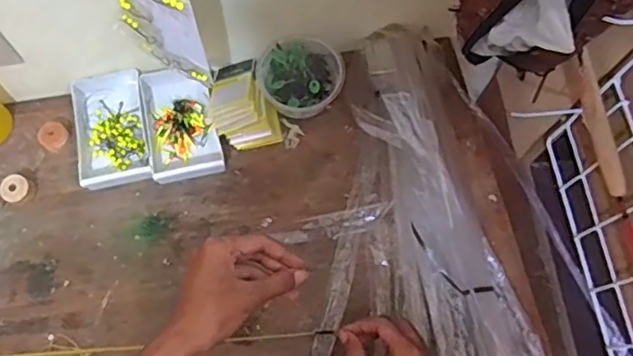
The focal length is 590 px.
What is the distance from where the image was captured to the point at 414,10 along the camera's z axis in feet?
2.307

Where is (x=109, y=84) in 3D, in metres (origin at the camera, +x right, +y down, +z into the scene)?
(-0.260, -0.118, 0.716)

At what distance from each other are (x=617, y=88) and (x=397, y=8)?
252mm

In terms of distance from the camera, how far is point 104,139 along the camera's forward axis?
2.270 ft

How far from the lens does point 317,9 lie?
0.698 metres

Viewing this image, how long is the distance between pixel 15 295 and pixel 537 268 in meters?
0.629

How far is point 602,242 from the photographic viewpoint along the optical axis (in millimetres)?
630

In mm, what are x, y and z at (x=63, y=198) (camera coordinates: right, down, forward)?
(-299, 24, 675)

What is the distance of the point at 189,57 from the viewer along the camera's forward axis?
0.592 metres

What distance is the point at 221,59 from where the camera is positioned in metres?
0.728

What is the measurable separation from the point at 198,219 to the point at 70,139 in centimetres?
18.8

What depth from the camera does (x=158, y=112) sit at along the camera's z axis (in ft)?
2.315

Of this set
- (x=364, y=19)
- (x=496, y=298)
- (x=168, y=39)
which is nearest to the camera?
(x=168, y=39)

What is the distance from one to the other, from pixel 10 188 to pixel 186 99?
0.227 m

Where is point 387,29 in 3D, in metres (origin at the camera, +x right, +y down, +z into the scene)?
(0.083, -0.177, 0.702)

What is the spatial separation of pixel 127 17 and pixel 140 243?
0.828 ft

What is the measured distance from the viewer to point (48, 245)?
2.146 ft

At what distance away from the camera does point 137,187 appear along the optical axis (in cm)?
67.9

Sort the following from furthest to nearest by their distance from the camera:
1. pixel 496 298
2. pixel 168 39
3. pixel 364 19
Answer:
1. pixel 364 19
2. pixel 496 298
3. pixel 168 39

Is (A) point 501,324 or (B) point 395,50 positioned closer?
(A) point 501,324

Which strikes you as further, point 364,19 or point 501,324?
point 364,19

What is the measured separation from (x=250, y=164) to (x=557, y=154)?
13.99 inches

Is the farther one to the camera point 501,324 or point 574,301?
point 574,301
